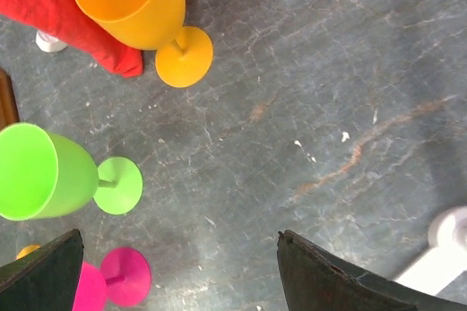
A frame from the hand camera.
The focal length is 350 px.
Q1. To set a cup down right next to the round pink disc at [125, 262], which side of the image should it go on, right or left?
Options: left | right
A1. left

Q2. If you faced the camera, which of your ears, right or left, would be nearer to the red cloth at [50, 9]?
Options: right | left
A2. right

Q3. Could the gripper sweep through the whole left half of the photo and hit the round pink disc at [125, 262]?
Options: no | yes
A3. yes

